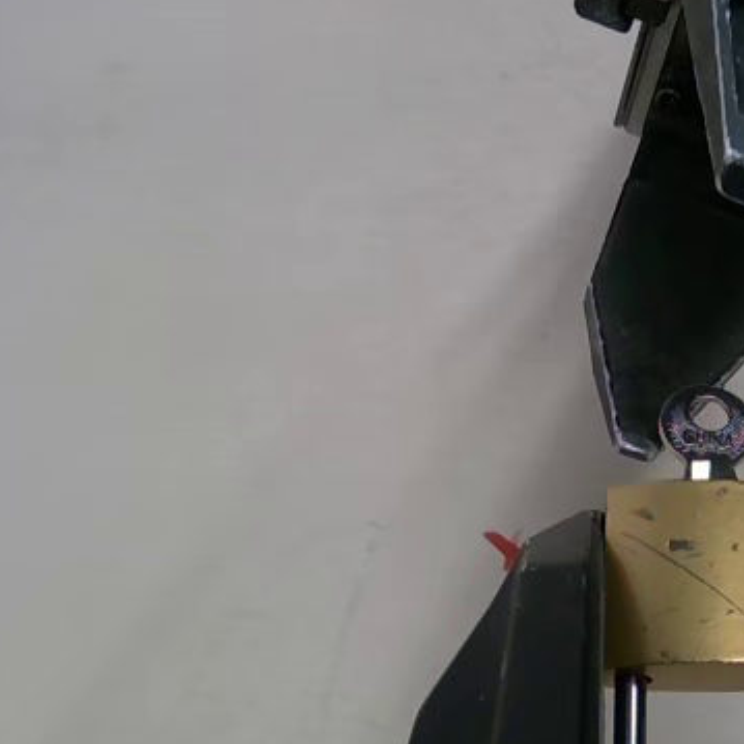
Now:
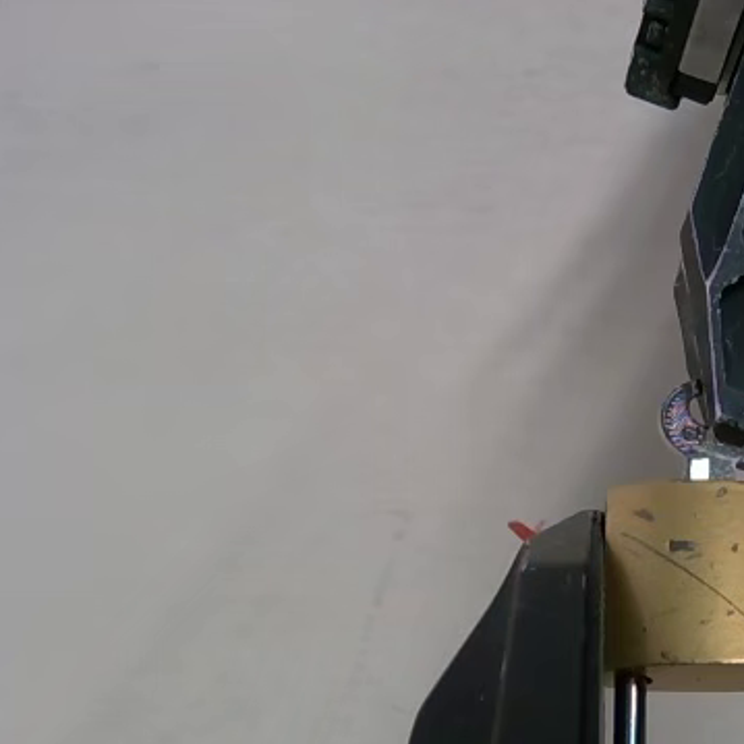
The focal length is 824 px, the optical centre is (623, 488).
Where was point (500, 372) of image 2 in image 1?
[475, 381]
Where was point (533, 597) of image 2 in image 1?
on the gripper
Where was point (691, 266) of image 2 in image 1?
moved
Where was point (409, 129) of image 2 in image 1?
[382, 138]
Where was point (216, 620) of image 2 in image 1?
[185, 637]
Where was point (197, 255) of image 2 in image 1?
[166, 265]
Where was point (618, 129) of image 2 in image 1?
[593, 138]
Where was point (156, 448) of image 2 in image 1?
[123, 462]
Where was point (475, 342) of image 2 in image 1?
[449, 352]
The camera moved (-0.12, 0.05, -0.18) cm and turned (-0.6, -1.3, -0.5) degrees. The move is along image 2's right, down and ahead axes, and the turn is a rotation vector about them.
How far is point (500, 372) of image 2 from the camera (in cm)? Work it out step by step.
In image 1: (475, 381)
Lens distortion: small
With the camera's turn undone = (475, 381) rotated by (0.6, 1.3, 0.5) degrees = (495, 371)
Parallax in x = 495 - 500 = -5 px, too small to triangulate
Depth ≈ 24.6 cm
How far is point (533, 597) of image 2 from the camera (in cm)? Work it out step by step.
In image 1: it moves with the camera, so can't triangulate
Depth ≈ 8.0 cm
